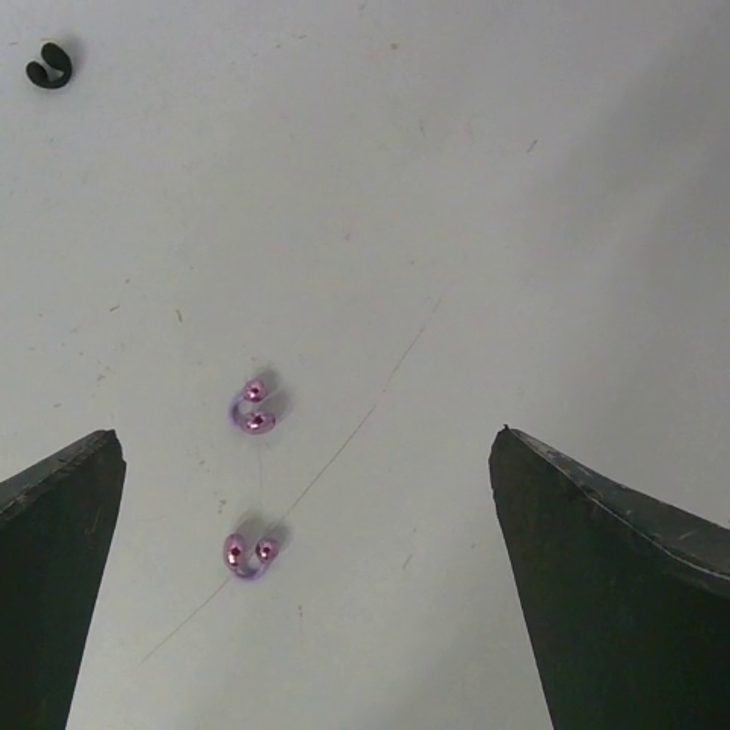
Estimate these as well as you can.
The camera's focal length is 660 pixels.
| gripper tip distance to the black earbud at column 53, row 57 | 13.6 inches. |
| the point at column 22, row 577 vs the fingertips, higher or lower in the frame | Lower. |
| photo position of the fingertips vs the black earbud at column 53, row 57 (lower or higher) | Lower. |
